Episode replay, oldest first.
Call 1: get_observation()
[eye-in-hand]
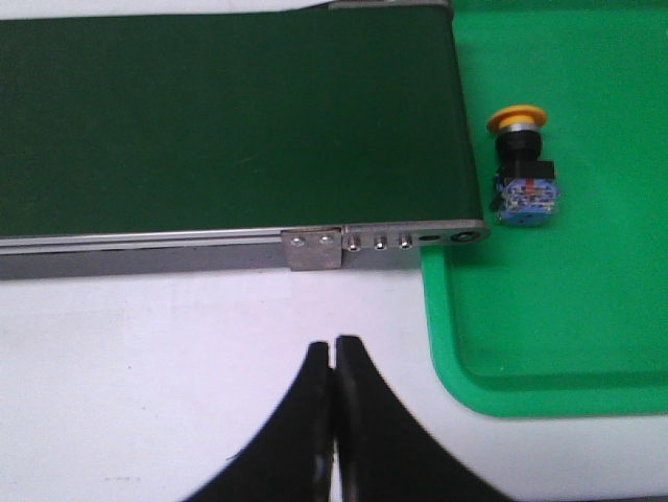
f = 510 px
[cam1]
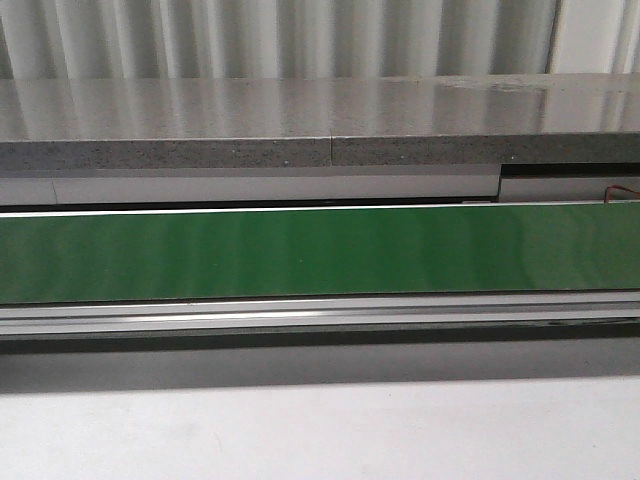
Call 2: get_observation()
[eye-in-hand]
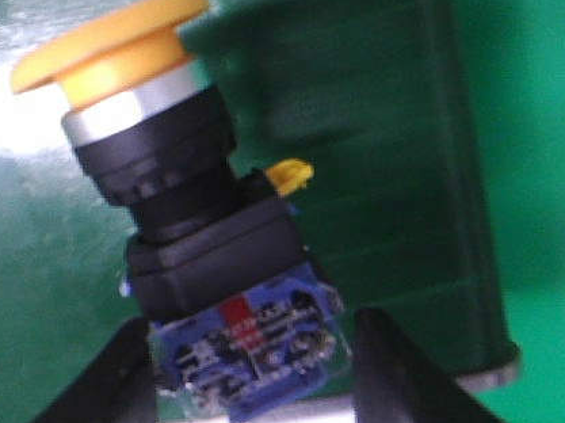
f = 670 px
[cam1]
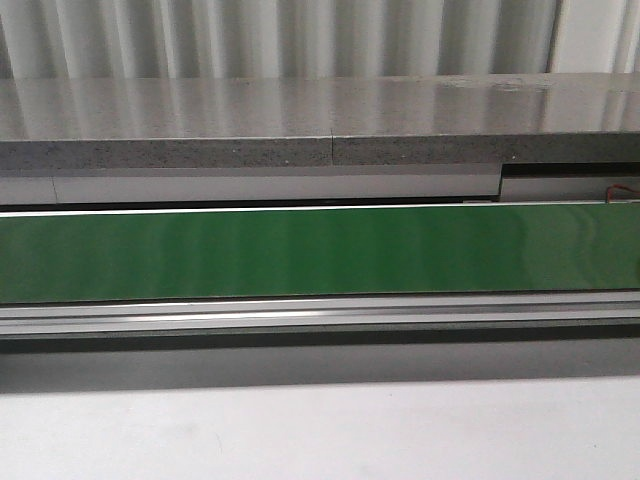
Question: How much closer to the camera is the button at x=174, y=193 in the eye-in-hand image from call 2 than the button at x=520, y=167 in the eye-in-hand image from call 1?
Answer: 218 mm

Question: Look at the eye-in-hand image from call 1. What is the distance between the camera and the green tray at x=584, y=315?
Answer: 322 mm

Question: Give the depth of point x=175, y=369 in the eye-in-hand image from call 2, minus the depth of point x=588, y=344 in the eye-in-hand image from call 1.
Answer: -202 mm

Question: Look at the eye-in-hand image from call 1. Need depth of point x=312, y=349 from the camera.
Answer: 106 mm

